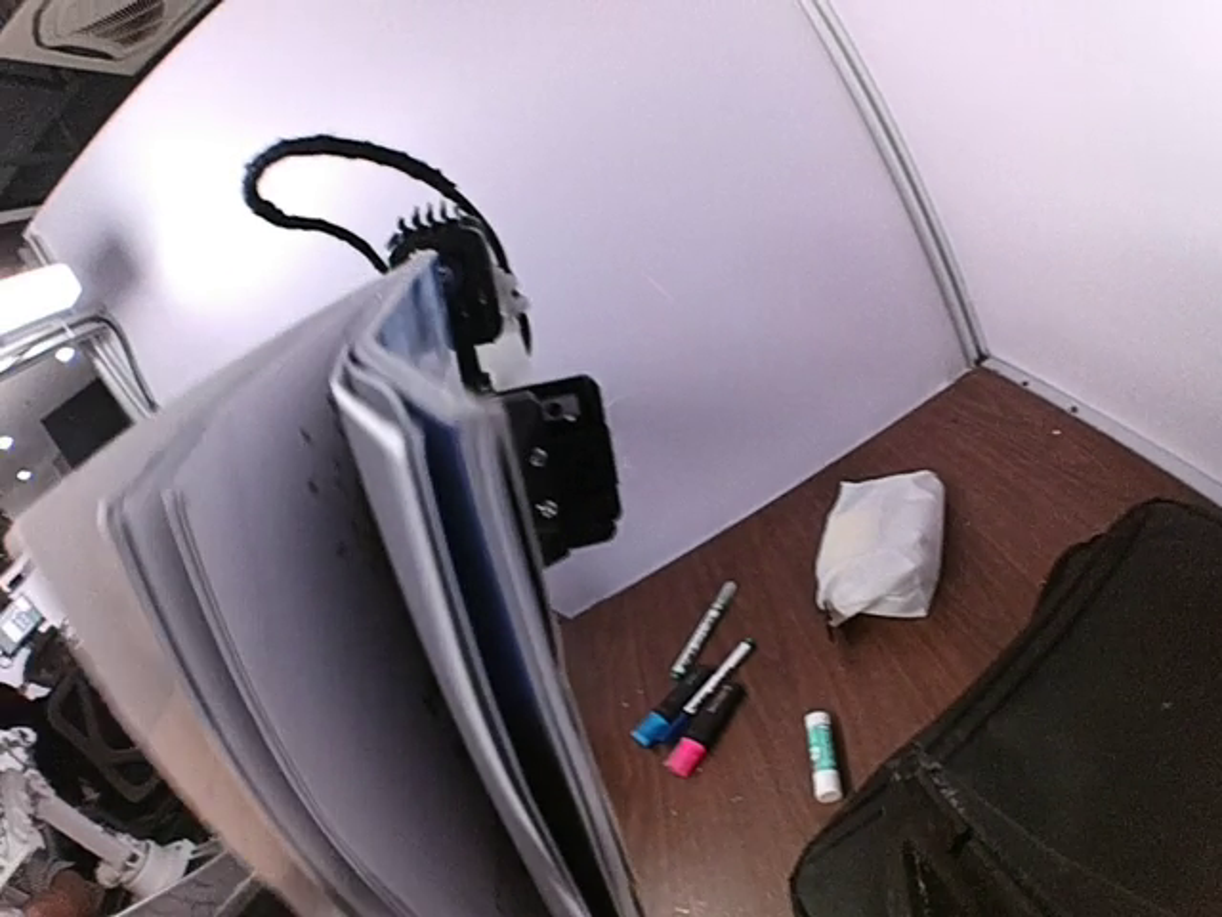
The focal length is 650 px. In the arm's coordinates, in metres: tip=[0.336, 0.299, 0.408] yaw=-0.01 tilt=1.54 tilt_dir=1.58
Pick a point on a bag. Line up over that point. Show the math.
Bag: pixel (1070, 765)
Going straight down, the gripper lands: below the picture
Error right in the picture: about 0.131 m
Error up in the picture: about 0.127 m
Picture right, in the arm's axes = (cos(yaw), sin(yaw)) = (cos(-0.01), sin(-0.01)) = (1.000, -0.010)
Picture up, in the arm's axes = (-sin(yaw), cos(yaw)) = (0.010, 1.000)
Move = error right * picture right + error up * picture up = 0.131 * (1.000, -0.010) + 0.127 * (0.010, 1.000) = (0.132, 0.126) m
New position = tip + move = (0.336, 0.299) + (0.132, 0.126) = (0.468, 0.425) m
Distance to move = sqrt(0.132^2 + 0.126^2) = 0.182 m
Already lined up (within 0.02 m)? 0.182 >= 0.02, so no
